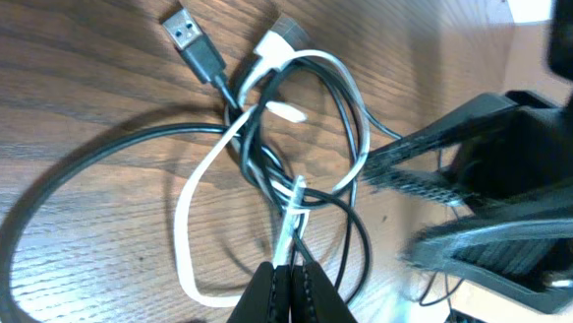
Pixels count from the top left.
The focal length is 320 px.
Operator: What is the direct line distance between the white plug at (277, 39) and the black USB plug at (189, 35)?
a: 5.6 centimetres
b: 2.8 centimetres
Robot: a
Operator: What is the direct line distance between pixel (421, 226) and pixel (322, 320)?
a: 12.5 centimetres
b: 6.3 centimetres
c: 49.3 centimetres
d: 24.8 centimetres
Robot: c
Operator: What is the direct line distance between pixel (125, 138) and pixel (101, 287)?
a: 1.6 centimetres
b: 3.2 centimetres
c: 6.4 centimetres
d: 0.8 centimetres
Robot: c
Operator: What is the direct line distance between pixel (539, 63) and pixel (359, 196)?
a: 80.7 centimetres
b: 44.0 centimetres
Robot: a
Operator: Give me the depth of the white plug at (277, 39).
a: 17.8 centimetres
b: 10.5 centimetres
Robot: a
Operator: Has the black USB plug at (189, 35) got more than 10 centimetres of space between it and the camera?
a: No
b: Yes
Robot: b
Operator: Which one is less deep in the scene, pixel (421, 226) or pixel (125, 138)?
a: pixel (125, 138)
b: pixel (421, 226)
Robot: a
